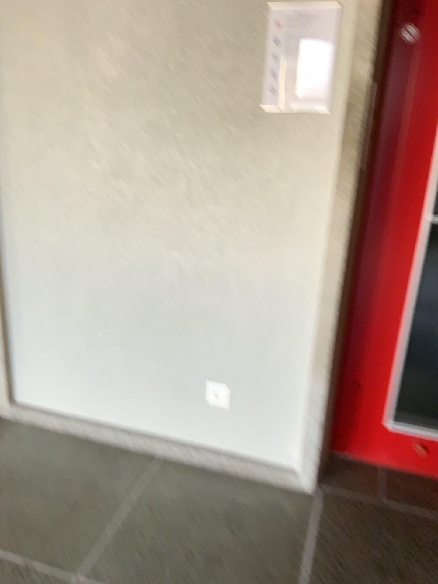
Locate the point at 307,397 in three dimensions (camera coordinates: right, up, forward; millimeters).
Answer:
(330, -400, 1839)

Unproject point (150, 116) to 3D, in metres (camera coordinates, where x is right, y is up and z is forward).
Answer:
(-0.24, 0.61, 1.72)

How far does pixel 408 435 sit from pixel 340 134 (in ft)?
4.15

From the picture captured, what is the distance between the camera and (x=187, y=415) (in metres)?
2.05

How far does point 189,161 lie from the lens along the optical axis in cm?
173

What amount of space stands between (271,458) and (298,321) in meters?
0.61

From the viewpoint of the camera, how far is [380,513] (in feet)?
6.10

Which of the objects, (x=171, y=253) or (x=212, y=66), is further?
(x=171, y=253)

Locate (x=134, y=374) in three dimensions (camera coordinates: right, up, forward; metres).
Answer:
(-0.36, -0.35, 2.07)

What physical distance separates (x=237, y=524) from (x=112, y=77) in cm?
166

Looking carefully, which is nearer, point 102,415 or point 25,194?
point 25,194

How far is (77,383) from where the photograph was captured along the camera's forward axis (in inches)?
85.8

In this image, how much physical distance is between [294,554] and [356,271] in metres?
1.03

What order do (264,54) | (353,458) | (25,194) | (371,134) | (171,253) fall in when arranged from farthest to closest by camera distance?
(353,458)
(25,194)
(171,253)
(371,134)
(264,54)

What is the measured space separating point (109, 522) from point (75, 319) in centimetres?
81

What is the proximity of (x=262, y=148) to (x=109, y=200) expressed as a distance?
24.5 inches

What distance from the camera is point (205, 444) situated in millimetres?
2057

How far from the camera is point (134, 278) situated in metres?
1.93

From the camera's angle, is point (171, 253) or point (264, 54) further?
point (171, 253)

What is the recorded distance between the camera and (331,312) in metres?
1.70

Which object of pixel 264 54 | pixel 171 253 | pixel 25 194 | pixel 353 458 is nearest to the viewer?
pixel 264 54

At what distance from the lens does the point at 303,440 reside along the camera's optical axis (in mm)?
1902

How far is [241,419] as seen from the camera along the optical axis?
6.47ft
